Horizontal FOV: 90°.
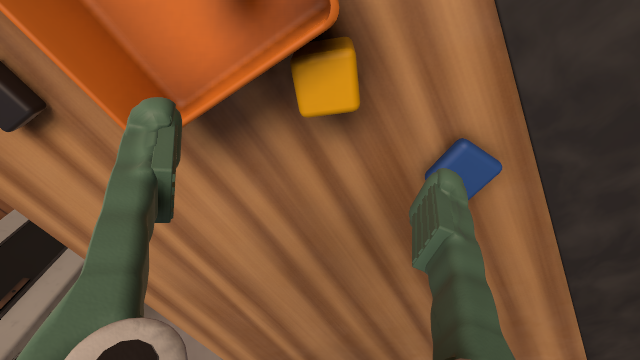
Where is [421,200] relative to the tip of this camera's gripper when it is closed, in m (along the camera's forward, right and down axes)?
(0.002, 0.049, 0.016)

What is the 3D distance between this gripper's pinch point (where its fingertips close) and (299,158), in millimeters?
126

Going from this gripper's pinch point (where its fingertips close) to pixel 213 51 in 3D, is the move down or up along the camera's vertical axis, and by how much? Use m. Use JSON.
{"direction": "up", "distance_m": 0.079}

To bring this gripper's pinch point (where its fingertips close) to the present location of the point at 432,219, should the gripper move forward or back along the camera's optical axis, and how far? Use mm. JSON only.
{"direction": "back", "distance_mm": 21}

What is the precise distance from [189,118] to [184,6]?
7.7 cm

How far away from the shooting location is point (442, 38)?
20.7 cm

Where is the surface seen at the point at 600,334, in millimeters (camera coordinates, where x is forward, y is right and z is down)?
(376, 331, 182)

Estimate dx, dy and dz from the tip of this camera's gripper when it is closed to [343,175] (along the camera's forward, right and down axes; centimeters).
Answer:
(13.3, 2.5, 0.3)

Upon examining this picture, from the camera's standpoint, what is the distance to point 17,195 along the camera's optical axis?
29.2cm

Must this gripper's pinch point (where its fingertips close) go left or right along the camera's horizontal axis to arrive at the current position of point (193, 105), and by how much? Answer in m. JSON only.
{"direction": "left", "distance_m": 0.078}

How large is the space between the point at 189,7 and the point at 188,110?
64 millimetres

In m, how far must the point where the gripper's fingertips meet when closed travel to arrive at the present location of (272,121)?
0.12

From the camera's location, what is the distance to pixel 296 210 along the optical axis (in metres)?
0.29

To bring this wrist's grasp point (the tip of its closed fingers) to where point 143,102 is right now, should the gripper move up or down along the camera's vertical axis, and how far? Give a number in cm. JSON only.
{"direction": "up", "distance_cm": 2.0}

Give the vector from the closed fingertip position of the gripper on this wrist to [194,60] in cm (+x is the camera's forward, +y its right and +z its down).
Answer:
(8.1, -8.0, -7.4)

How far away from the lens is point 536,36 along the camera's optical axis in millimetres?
202

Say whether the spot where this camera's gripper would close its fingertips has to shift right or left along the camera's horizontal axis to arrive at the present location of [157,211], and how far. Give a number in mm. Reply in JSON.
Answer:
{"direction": "left", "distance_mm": 45}

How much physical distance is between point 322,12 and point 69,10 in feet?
0.48

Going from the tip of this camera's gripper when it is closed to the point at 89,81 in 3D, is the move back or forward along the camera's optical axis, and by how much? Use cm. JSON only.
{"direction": "forward", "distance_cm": 4.0}

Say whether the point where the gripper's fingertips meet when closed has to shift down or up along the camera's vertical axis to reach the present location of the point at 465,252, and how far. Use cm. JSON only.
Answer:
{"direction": "down", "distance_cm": 3.0}
